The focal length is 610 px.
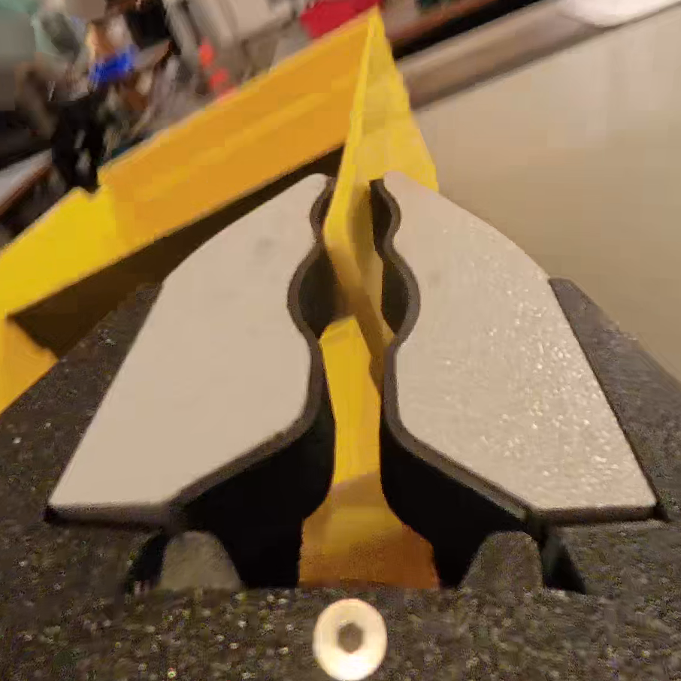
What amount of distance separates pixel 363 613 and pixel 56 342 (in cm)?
28.2

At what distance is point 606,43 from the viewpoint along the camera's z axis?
0.47 meters

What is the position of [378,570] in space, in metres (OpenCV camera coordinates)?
(0.011, 0.057, 0.173)

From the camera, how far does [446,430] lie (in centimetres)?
7.5

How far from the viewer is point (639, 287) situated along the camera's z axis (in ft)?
0.85

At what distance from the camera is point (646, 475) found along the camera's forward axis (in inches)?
2.75

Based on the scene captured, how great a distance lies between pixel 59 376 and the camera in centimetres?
8.1

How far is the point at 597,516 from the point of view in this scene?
0.07 metres

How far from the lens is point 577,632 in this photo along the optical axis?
55 millimetres

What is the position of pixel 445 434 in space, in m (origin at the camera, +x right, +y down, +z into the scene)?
(0.012, 0.010, 0.074)

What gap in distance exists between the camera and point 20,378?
0.947 ft

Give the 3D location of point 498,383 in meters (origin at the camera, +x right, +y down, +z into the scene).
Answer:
(0.020, 0.004, 0.080)

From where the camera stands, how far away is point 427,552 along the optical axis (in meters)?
0.17
